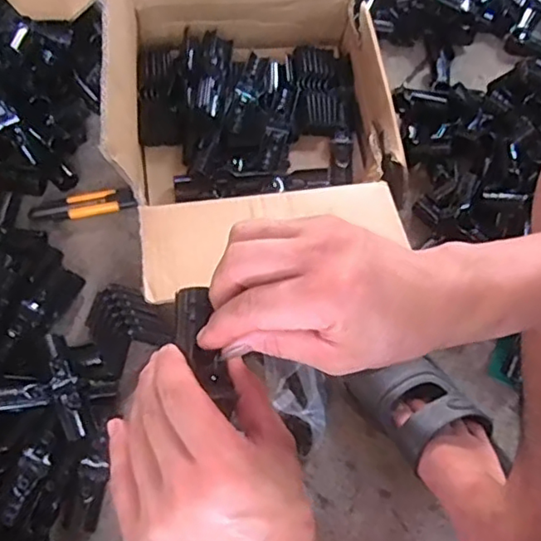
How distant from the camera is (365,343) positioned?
12.21 inches

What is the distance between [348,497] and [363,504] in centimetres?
1.8

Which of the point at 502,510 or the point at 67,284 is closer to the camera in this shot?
the point at 502,510

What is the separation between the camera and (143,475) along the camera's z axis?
328 mm

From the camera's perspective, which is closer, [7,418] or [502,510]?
[502,510]

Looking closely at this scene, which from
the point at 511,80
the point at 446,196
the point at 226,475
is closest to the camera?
the point at 226,475

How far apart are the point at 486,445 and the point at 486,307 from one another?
42.8 centimetres

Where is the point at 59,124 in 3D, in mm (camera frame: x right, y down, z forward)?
(-299, -208, 854)

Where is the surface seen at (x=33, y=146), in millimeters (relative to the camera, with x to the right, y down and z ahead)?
(-333, -175, 850)

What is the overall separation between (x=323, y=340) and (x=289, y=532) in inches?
4.00

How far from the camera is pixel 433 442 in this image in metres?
0.680

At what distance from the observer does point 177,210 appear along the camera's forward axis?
71.4 cm

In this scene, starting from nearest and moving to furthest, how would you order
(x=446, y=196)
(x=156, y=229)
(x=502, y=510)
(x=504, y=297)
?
(x=504, y=297) < (x=502, y=510) < (x=156, y=229) < (x=446, y=196)

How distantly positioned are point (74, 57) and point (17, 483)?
23.03 inches

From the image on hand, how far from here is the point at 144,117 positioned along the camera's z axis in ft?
2.708

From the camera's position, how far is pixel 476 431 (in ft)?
2.315

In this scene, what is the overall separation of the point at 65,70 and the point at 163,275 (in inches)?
16.39

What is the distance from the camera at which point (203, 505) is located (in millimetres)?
296

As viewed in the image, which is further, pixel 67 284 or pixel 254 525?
pixel 67 284

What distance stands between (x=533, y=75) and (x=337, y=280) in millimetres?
686

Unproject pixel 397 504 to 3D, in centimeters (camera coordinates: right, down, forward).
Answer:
(14.8, 27.1, 70.9)

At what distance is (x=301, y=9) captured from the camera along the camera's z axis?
840 mm

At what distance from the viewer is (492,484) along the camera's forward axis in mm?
642
